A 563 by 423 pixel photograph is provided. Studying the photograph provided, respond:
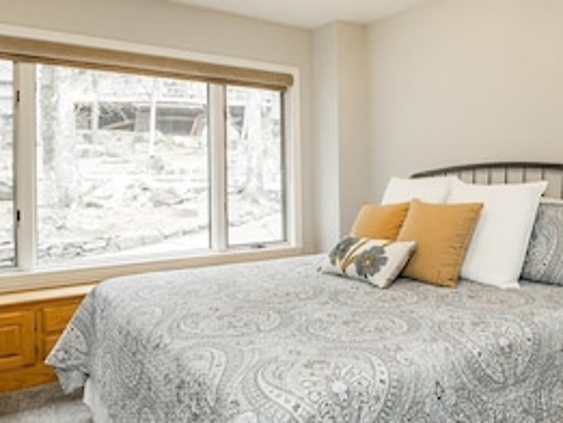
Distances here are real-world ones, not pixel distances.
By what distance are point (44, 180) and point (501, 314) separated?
3.20 metres

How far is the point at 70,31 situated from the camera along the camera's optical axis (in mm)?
4030

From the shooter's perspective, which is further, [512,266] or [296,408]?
[512,266]

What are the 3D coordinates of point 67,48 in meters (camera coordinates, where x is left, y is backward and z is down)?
(1.28, -4.05, -1.06)

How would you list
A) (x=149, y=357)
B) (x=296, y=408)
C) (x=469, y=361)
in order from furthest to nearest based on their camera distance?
(x=149, y=357) > (x=469, y=361) > (x=296, y=408)

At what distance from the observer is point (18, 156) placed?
407 cm

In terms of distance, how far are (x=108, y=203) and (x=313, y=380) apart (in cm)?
313

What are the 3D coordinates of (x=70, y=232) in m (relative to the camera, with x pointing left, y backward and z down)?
(1.32, -4.29, 0.12)

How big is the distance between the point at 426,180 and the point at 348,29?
70.4 inches

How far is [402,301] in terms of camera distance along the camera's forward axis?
2297 millimetres

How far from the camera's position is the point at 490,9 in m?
3.31

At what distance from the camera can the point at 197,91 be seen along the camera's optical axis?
181 inches

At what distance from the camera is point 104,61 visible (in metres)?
4.12

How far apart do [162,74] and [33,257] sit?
1.46 m

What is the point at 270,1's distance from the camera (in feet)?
13.5

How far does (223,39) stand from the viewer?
448 centimetres

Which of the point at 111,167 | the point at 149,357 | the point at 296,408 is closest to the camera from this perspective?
the point at 296,408

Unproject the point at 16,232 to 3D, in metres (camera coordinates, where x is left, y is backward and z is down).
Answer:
(1.57, -4.12, 0.11)

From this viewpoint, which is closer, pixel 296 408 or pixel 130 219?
pixel 296 408

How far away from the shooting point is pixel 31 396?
12.0 feet

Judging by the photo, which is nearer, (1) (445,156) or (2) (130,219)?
(1) (445,156)

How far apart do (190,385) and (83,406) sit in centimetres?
189

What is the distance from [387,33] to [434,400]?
335 centimetres
